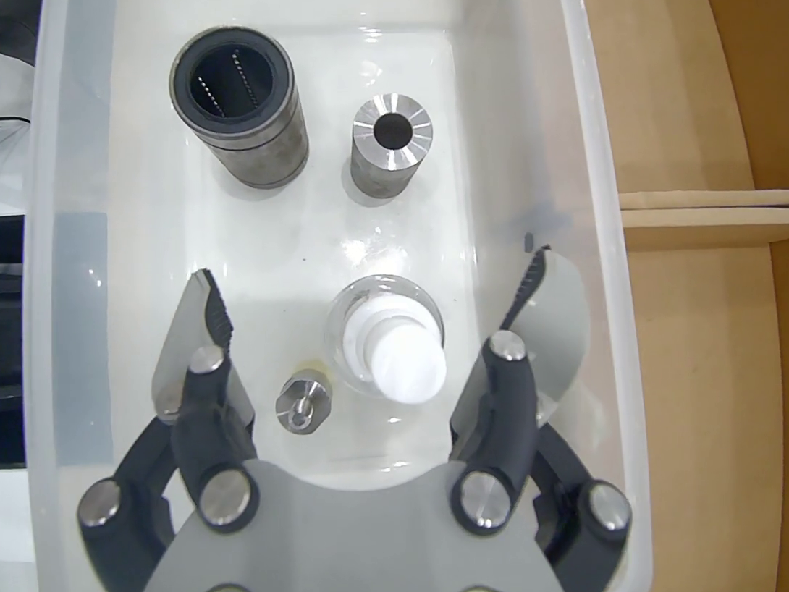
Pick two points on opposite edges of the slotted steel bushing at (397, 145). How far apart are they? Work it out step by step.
Real size ≈ 3.6 cm
Endpoints: (352, 144), (429, 147)
Size in the image = sqrt((429 - 352)^2 + (147 - 144)^2) = 77 px
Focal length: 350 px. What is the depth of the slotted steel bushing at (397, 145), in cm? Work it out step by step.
Distance from the camera = focal length * real size / size in the image = 350 * 3.6 / 77 = 16.4 cm
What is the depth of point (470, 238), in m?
0.211
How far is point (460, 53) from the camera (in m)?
0.218
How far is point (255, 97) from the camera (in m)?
0.178
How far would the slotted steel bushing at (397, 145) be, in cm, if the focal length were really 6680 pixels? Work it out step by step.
Distance from the camera = focal length * real size / size in the image = 6680 * 3.6 / 77 = 312.3 cm
